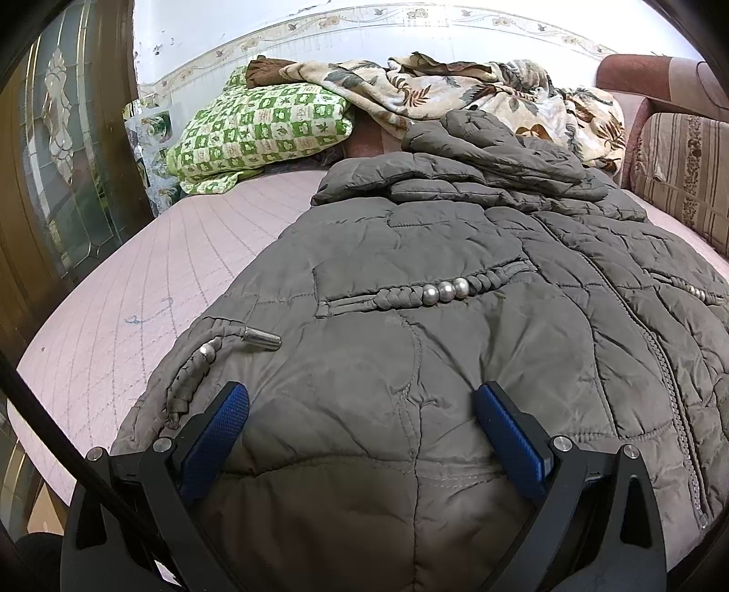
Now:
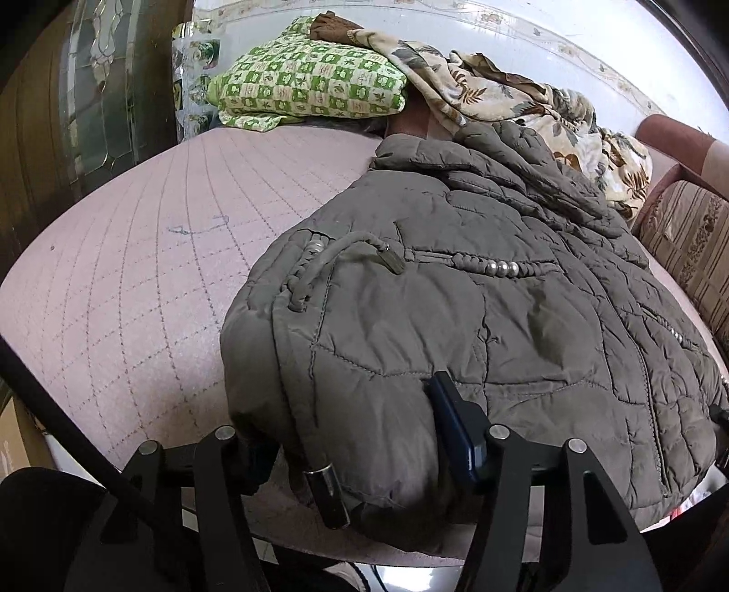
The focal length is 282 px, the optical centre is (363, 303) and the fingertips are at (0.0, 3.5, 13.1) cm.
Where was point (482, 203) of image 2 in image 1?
[427, 212]
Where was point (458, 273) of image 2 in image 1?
[381, 317]
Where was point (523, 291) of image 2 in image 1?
[477, 318]
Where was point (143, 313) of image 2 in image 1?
[103, 407]
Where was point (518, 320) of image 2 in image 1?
[463, 370]
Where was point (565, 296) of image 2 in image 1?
[534, 310]
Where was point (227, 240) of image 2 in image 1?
[167, 324]
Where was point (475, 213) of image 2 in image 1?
[420, 226]
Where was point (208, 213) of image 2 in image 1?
[158, 297]
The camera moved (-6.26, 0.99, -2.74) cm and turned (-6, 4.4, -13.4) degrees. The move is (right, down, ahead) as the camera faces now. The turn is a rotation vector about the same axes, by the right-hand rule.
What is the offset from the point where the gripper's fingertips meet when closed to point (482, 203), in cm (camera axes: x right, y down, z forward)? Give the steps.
Same point in image 1: (427, 212)
Lens distortion: too large to triangulate
Depth ≈ 26.1 cm
Right of the camera ≈ 12.4 cm
Down from the camera ≈ -10.4 cm
From the fingertips = (right, down, depth) - fingertips = (12.4, -10.4, 26.1) - (0.0, 3.5, 13.1) = (12.4, -13.9, 13.0) cm
If I closed now, would that point be between the fingertips? no
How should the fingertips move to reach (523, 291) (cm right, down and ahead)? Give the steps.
Same point in image 1: (477, 318)
Lens distortion: too large to triangulate
Depth ≈ 16.4 cm
Right of the camera ≈ 10.6 cm
Down from the camera ≈ -0.8 cm
From the fingertips = (right, down, depth) - fingertips = (10.6, -0.8, 16.4) - (0.0, 3.5, 13.1) = (10.6, -4.3, 3.3) cm
If I closed now, would that point be between the fingertips? no
